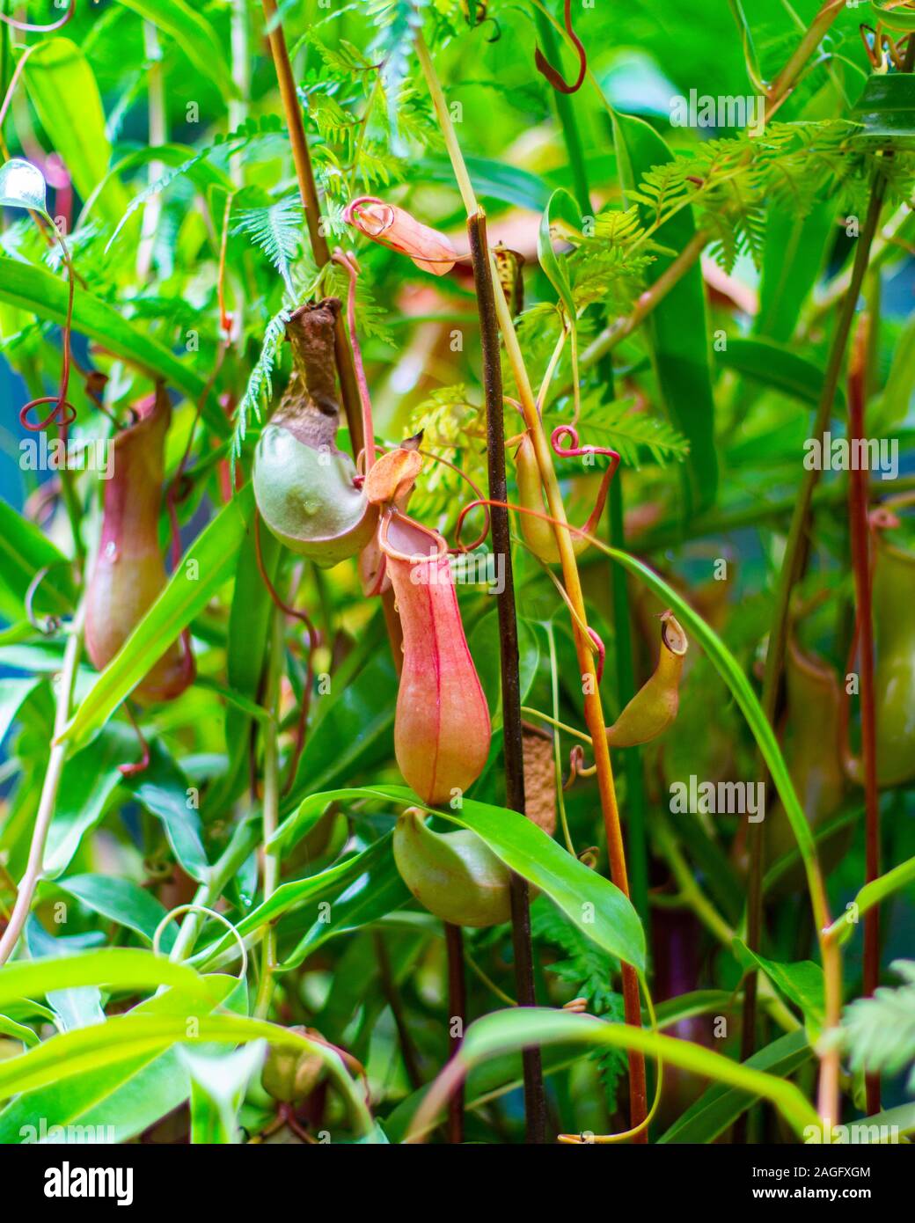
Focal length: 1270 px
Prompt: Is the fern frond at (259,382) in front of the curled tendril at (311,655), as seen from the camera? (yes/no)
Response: Yes.

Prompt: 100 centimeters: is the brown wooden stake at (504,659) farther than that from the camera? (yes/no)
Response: No.

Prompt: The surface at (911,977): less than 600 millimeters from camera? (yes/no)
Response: Yes.

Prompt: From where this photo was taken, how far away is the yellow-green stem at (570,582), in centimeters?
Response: 49.5 centimeters.

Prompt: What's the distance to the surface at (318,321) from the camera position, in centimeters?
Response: 50.1 centimeters.

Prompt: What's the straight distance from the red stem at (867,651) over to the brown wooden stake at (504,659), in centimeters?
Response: 20.1 centimeters.

